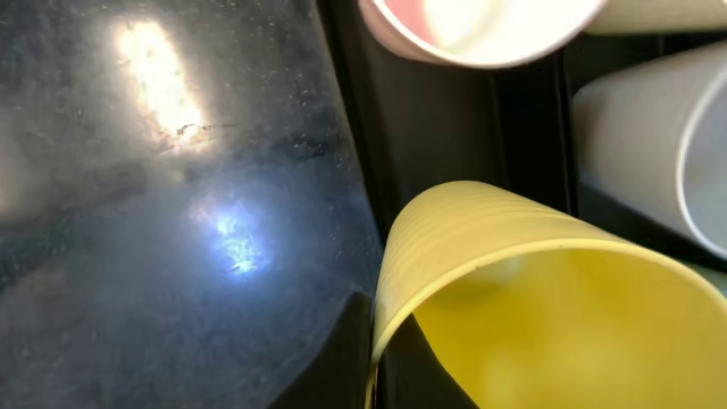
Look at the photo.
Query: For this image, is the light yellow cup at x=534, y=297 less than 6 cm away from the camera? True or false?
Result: False.
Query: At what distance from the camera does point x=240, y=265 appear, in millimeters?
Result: About 197 mm from the camera.
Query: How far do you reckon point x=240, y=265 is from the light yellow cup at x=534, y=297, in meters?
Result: approx 0.142 m
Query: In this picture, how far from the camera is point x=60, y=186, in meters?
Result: About 0.177 m.
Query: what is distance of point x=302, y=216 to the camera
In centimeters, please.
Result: Roughly 19.4 cm from the viewpoint.
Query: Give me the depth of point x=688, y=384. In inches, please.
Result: 3.5 in.
